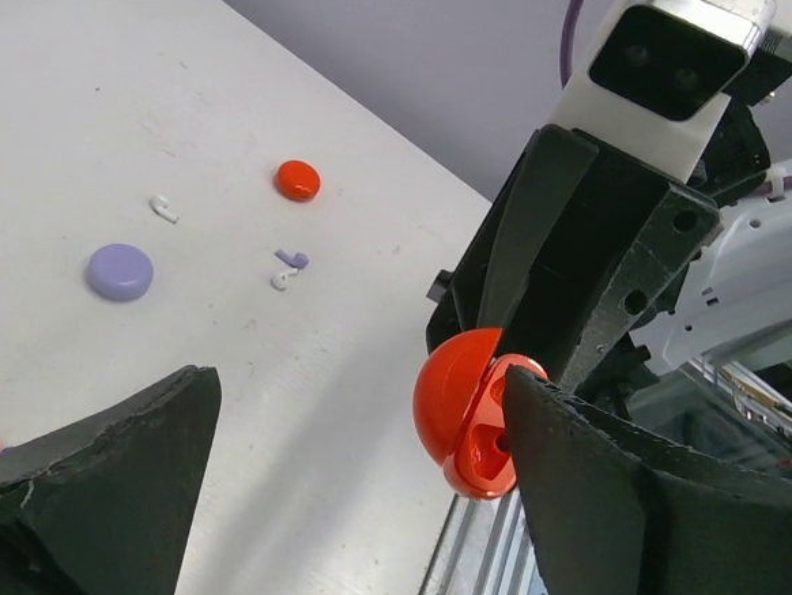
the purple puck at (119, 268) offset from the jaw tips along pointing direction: 21.6 cm
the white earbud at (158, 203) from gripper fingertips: 41.1 cm
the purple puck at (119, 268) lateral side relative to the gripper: left
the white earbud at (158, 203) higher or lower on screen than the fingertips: higher
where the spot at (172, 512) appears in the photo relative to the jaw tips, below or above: below
